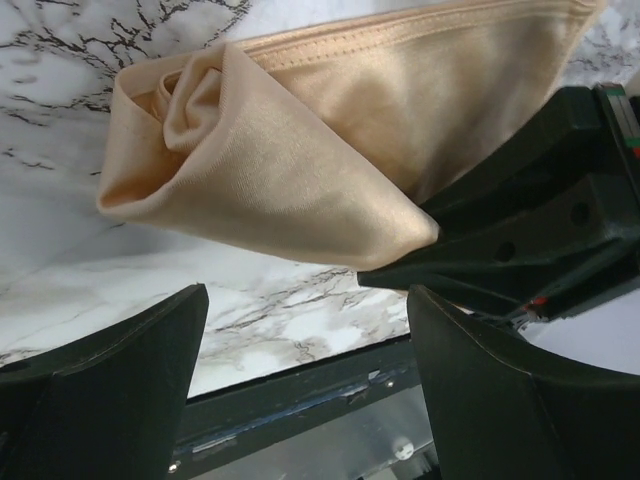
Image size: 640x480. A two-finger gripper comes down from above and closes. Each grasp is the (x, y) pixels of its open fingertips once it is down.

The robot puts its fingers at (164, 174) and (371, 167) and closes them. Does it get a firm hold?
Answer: No

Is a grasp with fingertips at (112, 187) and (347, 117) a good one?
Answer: No

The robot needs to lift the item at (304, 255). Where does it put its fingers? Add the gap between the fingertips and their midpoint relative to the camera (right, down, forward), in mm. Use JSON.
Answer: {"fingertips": [[215, 250], [338, 65]], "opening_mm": 84, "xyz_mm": [-19, -28, 144]}

